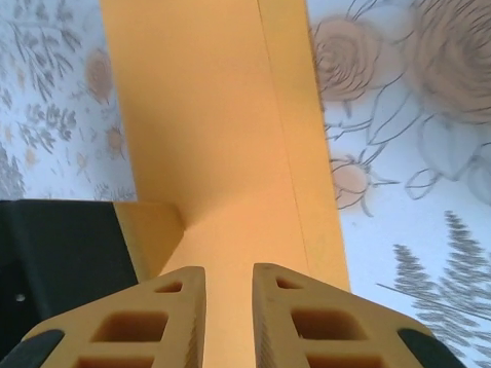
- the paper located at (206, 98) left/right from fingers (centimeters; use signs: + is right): -0.9
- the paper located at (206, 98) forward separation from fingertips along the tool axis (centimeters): 9.1
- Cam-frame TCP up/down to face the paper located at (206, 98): up
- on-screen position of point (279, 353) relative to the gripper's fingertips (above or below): below
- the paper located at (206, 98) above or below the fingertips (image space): above
